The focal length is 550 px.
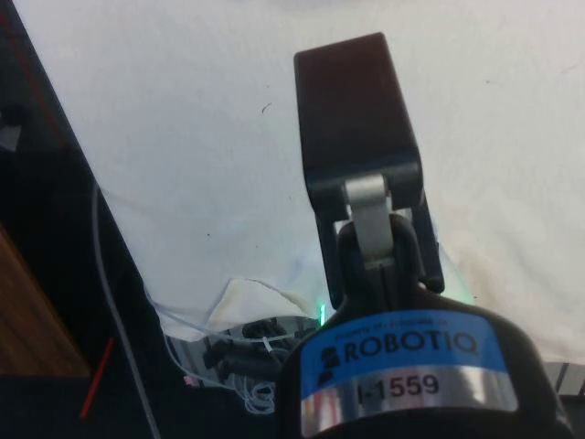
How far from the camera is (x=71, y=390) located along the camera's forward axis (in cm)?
105.8

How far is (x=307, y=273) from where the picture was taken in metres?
0.75

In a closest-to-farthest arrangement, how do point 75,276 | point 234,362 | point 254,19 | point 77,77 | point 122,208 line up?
point 254,19 < point 77,77 < point 122,208 < point 234,362 < point 75,276

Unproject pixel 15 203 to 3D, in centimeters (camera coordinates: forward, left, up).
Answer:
(151.0, 74.8, 7.0)

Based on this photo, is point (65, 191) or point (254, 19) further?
point (65, 191)

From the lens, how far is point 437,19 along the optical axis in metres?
0.51

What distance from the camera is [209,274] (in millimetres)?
788

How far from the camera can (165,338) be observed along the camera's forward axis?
0.92m

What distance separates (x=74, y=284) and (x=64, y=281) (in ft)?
0.11

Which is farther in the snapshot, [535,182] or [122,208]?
[122,208]

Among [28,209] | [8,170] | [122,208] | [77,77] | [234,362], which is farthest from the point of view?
[8,170]

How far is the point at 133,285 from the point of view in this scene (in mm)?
1172

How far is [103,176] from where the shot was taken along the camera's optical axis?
26.82 inches

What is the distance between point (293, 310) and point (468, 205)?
28.0 cm

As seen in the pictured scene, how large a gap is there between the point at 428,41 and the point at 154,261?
46.5 cm

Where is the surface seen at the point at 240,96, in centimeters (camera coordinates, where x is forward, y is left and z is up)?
(58.7, 5.6, 14.0)

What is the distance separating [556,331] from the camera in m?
0.80

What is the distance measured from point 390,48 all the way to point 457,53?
63 mm

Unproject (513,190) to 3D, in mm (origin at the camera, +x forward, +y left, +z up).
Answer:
(635, -249, 44)

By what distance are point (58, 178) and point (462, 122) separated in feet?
4.17

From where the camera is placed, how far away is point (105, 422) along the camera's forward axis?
39.75 inches

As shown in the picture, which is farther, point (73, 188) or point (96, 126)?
point (73, 188)

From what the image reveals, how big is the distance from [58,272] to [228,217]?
747 mm
